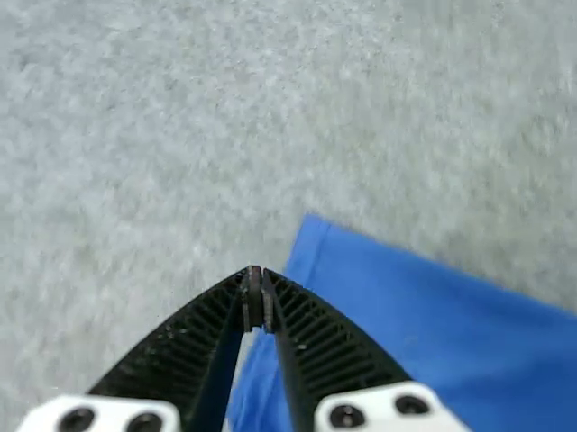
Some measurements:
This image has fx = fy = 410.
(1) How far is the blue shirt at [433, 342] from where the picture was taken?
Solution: Roughly 263 mm from the viewpoint.
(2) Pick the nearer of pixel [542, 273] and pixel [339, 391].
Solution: The closer one is pixel [339, 391].
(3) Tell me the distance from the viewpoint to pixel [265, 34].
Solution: Close to 298 mm.
